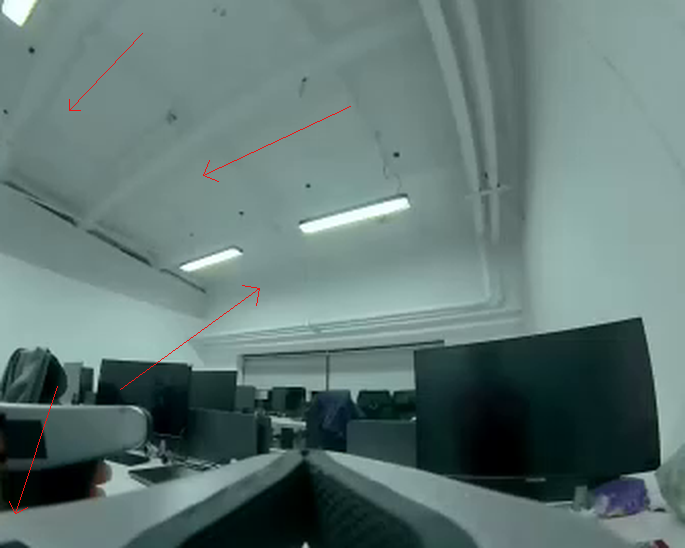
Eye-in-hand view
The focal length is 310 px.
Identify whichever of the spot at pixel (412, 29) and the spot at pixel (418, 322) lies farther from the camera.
Between the spot at pixel (412, 29) and the spot at pixel (418, 322), the more distant from the lens is the spot at pixel (418, 322).

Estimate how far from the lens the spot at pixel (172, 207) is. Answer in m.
The z-distance from the camera to the spot at pixel (172, 207) is 3.78 m.

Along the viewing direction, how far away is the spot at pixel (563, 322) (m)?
The spot at pixel (563, 322) sits 2.00 m from the camera.

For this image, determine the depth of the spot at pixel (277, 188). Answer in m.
The picture puts the spot at pixel (277, 188) at a depth of 3.61 m.

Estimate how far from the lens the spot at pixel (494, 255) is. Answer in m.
The range from the camera to the spot at pixel (494, 255) is 3.55 m.

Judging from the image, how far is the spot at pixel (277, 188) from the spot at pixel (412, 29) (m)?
The straight-line distance between the spot at pixel (277, 188) and the spot at pixel (412, 29) is 2.24 m.

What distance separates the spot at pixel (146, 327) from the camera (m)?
The estimated depth of the spot at pixel (146, 327) from the camera is 4.44 m.

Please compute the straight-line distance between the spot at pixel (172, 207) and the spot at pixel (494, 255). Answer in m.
The direct distance between the spot at pixel (172, 207) and the spot at pixel (494, 255) works out to 4.17 m.

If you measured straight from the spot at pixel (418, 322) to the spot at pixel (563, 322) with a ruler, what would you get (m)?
Going straight from the spot at pixel (418, 322) to the spot at pixel (563, 322) covers 2.03 m.

